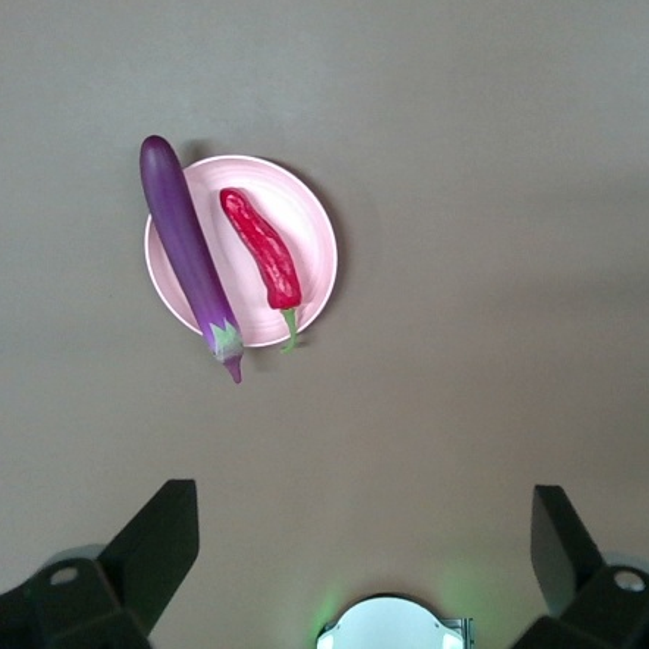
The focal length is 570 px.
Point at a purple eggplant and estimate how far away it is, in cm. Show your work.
Location: (176, 222)
Opposite edges: (147, 139), (233, 379)
Apparent size = √((233 − 147)² + (379 − 139)²) = 255 px
Real size ≈ 24.3 cm
Depth = focal length × real size / apparent size = 570 × 24.3 / 255 = 54.3 cm
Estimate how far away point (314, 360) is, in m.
0.631
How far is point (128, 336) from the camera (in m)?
0.634
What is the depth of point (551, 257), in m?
0.587
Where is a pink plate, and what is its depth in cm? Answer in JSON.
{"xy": [284, 200], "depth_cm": 57.8}
